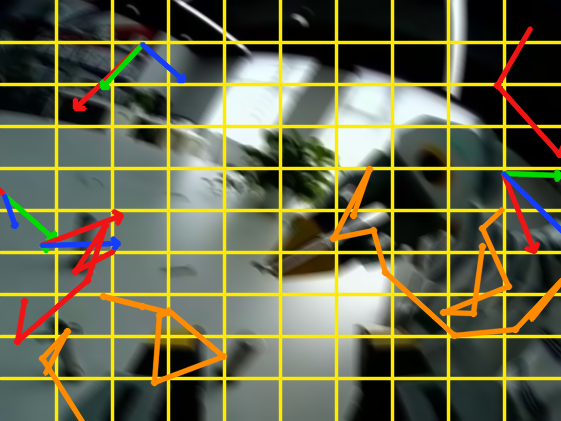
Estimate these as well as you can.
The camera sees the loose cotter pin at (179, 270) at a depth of 0.296 meters.
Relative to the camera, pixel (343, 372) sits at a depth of 0.258 meters.
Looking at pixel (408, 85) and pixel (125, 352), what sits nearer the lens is pixel (125, 352).
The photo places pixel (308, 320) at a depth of 0.351 meters.
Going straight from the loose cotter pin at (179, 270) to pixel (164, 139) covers 3.633 meters.
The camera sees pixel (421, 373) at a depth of 0.057 meters.
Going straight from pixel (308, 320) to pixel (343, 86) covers 3.036 meters.
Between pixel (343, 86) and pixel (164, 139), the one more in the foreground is pixel (343, 86).
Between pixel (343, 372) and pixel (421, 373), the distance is 0.267 meters.
